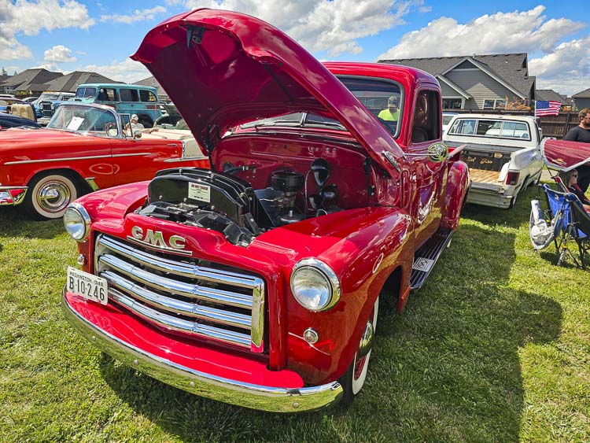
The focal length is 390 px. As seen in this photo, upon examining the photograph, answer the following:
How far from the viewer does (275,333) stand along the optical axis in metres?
1.87

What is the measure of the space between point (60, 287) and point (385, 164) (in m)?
3.10

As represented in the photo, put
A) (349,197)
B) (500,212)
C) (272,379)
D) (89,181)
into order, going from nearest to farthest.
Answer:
(272,379) < (349,197) < (89,181) < (500,212)

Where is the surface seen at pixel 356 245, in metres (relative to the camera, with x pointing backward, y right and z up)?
(-2.00, 0.32, -0.12)

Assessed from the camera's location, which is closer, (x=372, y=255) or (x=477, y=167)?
(x=372, y=255)

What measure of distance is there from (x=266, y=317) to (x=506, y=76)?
98.8 feet

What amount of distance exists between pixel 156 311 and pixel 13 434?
0.98 meters

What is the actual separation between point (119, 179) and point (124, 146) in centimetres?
49

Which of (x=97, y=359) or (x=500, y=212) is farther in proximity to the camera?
(x=500, y=212)

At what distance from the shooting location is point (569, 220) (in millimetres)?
4492

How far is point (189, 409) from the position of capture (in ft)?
7.36

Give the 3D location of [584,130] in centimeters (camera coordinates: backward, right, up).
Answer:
(-600, 448, 141)

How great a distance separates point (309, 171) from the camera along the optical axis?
9.23 feet

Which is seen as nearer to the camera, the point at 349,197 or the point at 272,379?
the point at 272,379

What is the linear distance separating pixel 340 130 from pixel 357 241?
134cm

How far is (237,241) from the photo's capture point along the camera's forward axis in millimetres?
2045

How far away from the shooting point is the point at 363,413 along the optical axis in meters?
2.29

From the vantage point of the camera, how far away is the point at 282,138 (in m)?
3.09

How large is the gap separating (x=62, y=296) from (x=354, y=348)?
1.82m

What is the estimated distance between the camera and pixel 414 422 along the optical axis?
88.6 inches

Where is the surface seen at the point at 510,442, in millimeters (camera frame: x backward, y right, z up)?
(-2174, 1206, -1239)

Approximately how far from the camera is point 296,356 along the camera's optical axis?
6.21 ft

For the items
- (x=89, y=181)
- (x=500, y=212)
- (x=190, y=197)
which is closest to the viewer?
(x=190, y=197)
